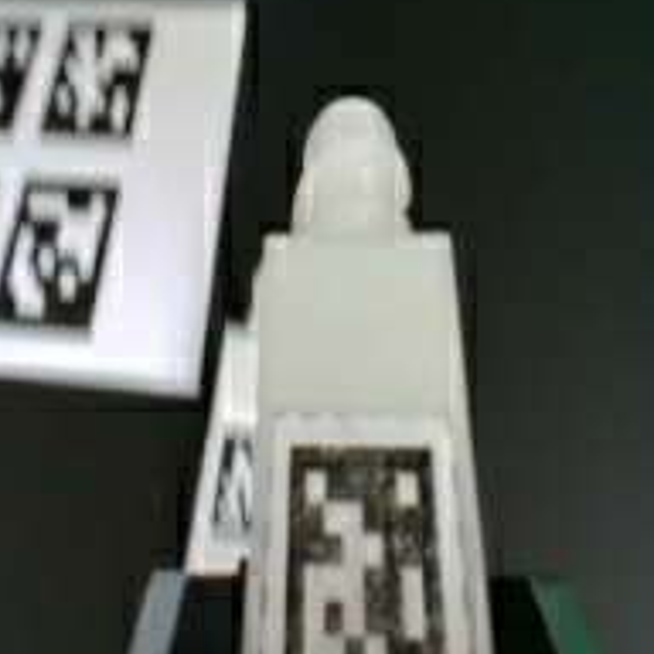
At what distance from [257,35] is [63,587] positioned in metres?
0.18

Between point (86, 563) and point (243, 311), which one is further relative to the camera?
point (243, 311)

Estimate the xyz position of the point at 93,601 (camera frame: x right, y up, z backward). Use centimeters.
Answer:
(-8.6, -5.7, -19.8)

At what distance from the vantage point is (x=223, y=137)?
26.6cm

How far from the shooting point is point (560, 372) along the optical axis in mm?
216

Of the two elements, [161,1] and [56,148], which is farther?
[161,1]

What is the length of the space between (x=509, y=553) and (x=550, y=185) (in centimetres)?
10.3

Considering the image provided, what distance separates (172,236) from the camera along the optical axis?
9.76 inches

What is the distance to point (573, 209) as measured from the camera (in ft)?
0.79

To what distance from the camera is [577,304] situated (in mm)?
225

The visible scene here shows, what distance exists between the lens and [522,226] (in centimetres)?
23.9

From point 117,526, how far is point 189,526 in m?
0.03

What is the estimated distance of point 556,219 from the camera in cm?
24.0

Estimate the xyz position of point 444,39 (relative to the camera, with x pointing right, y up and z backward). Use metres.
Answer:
(0.061, 0.084, -0.281)

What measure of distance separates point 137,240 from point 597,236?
0.20 meters

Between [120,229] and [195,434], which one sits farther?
[120,229]

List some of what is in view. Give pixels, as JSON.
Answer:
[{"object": "white leg", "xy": [352, 359]}]

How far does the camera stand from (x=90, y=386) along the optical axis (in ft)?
0.74
